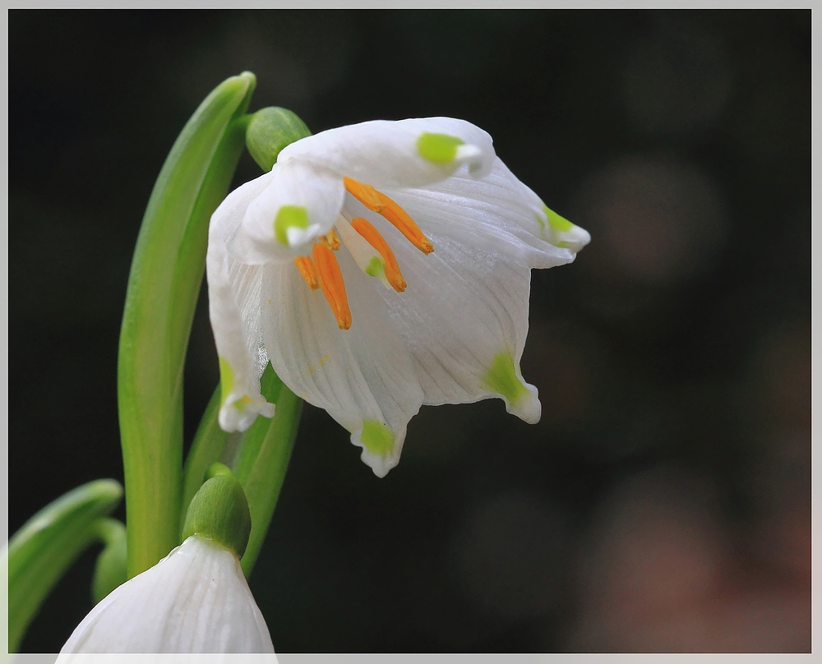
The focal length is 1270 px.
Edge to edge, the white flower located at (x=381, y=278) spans 1.1 in.
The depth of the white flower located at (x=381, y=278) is 3.9 in.
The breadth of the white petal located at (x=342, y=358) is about 0.4 in.
